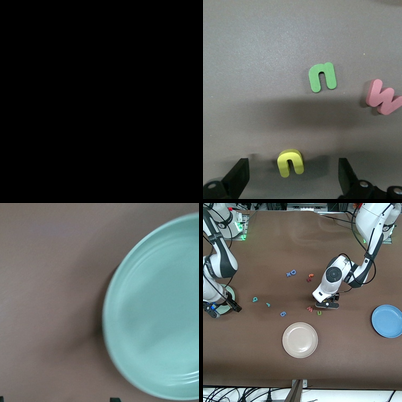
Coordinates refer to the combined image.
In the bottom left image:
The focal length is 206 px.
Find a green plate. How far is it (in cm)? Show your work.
Position in the image: (166, 334)
Opposite edges: (171, 220), (171, 399)
Apparent size = 399 - 220 = 179 px
Real size: about 19.0 cm
Depth = focal length * real size / apparent size = 206 * 19.0 / 179 = 21.9 cm
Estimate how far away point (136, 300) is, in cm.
23.1
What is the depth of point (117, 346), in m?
0.23
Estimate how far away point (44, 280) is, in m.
0.23
